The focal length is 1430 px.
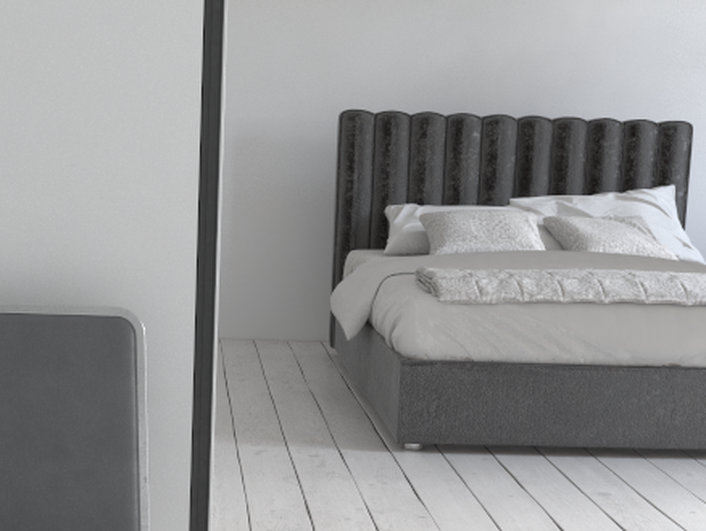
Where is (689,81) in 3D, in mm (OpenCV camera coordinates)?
(1682, -917, 7408)

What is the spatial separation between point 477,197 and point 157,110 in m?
4.74

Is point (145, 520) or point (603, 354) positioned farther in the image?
point (603, 354)

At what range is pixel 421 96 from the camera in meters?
7.26

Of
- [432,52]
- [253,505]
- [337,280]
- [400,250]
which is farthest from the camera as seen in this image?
[432,52]

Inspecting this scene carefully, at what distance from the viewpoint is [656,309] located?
489cm

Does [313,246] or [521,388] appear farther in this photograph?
[313,246]

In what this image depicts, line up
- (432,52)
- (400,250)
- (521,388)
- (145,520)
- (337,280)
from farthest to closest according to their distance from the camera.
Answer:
(432,52), (337,280), (400,250), (521,388), (145,520)

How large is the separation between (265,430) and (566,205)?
2297mm

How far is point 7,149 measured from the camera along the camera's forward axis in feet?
7.12

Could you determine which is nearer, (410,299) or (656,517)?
(656,517)

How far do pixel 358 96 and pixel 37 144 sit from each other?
5115 mm

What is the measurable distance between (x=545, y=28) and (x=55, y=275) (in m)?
5.42

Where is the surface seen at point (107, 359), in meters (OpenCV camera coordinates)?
(-0.36, 0.14, 2.09)

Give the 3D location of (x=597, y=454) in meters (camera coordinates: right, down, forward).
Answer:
(0.84, 0.65, 4.95)

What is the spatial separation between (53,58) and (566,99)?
5.42 metres

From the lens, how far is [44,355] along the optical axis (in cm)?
207

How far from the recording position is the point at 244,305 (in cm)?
725

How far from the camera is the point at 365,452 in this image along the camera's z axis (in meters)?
4.79

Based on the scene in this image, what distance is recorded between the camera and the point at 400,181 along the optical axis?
6774mm

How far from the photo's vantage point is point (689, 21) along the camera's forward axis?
7.38 metres

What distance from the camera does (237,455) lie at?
4.72 m
